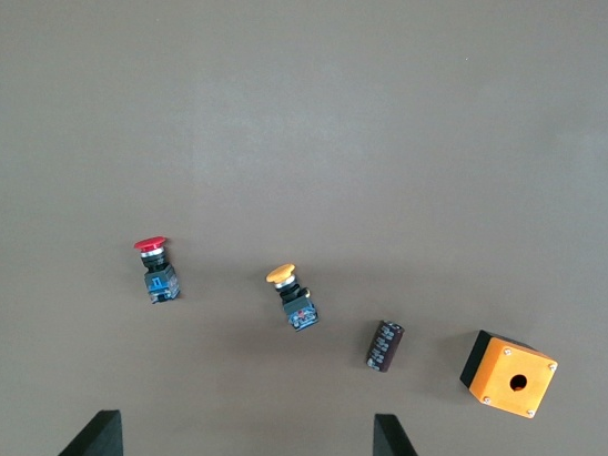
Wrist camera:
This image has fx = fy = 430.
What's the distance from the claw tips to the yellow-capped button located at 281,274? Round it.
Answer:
Approximately 37 cm
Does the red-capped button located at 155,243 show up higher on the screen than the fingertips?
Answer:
Yes
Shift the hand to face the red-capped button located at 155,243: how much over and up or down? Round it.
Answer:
14 cm left, then 5 cm up
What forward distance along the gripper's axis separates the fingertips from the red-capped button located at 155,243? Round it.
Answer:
Approximately 37 cm
